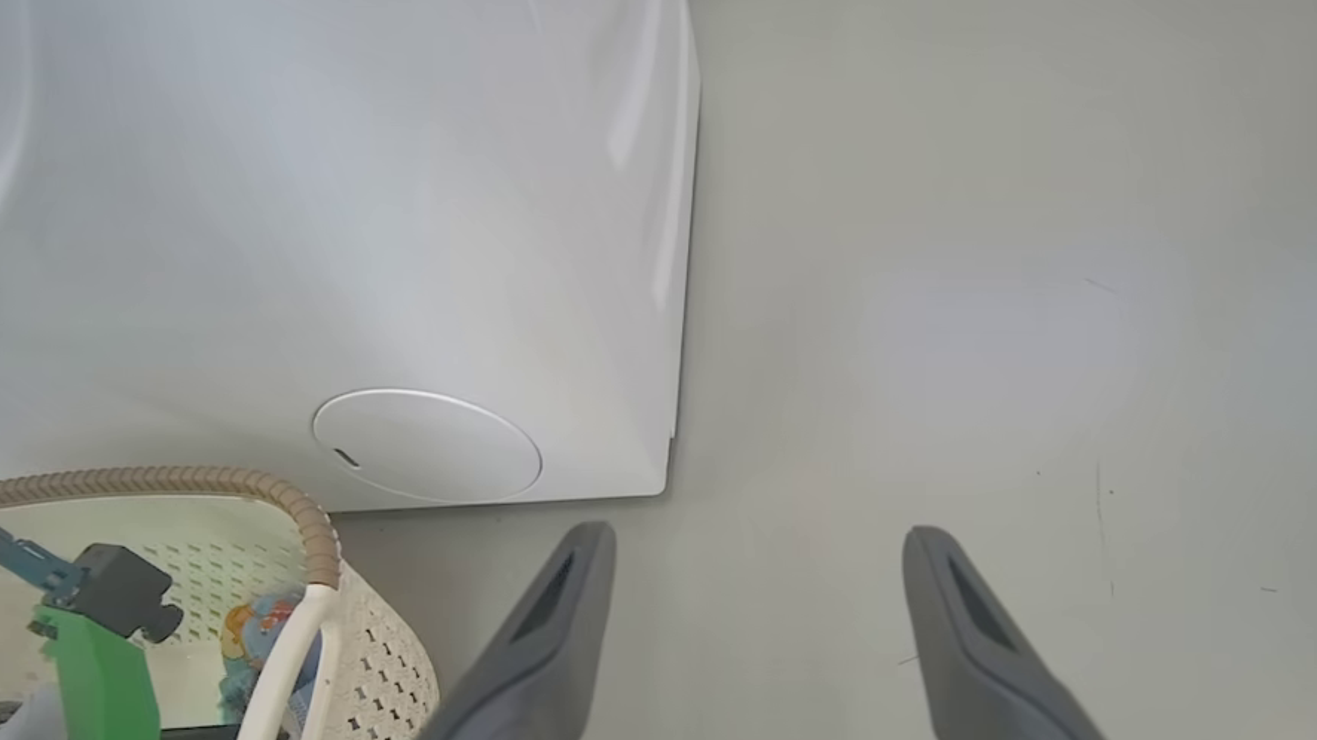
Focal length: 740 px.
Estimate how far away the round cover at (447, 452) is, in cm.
32.4
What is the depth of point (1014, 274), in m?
0.460
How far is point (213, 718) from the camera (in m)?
0.370
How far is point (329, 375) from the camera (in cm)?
30.0
